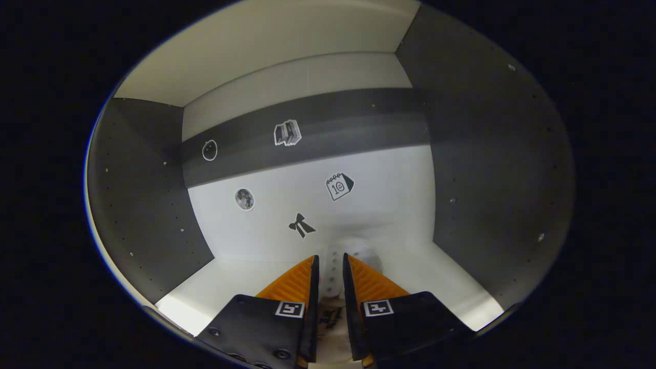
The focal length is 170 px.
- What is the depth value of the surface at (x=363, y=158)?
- 9 in
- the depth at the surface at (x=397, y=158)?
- 9 in
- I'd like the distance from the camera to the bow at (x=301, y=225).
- 10 in
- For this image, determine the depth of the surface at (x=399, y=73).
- 8 in
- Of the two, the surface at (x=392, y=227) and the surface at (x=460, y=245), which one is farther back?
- the surface at (x=392, y=227)
